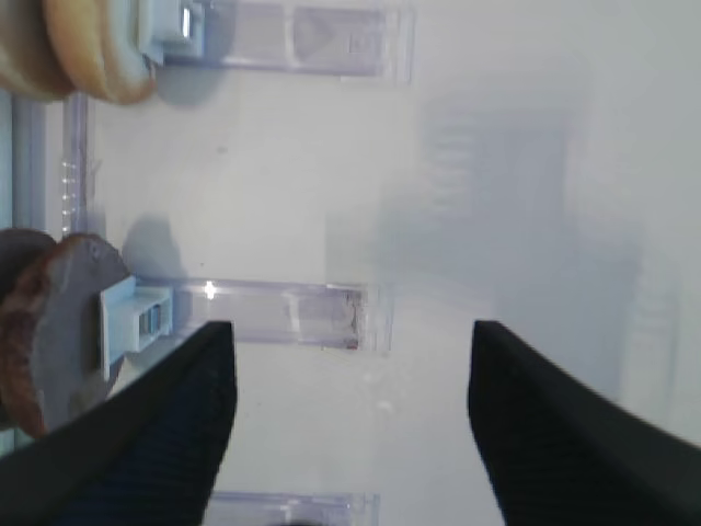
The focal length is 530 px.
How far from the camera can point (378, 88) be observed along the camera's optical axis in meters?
0.28

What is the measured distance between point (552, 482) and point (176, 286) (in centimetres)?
24.8

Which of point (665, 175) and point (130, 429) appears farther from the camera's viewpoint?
point (665, 175)

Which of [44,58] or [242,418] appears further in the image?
[242,418]

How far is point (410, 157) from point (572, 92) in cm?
8.9

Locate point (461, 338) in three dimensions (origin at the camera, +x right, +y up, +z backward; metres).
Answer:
(0.060, -0.051, -0.298)

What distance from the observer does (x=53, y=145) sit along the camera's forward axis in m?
0.28

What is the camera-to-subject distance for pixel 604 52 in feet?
0.91

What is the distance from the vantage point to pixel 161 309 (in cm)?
27.9

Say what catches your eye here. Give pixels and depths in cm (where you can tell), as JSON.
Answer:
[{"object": "clear rack", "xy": [275, 312]}, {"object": "meat patties", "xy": [49, 330], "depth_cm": 21.1}]

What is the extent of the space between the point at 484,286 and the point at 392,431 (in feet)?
0.32

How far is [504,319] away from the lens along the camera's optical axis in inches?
11.67

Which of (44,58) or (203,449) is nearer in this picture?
(203,449)

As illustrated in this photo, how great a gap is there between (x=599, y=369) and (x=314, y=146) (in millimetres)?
200

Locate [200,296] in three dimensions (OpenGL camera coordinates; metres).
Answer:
(-0.083, -0.027, -0.293)

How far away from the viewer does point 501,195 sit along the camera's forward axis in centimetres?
28.6

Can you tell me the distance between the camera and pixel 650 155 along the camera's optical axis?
0.28m

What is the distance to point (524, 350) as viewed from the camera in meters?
0.10
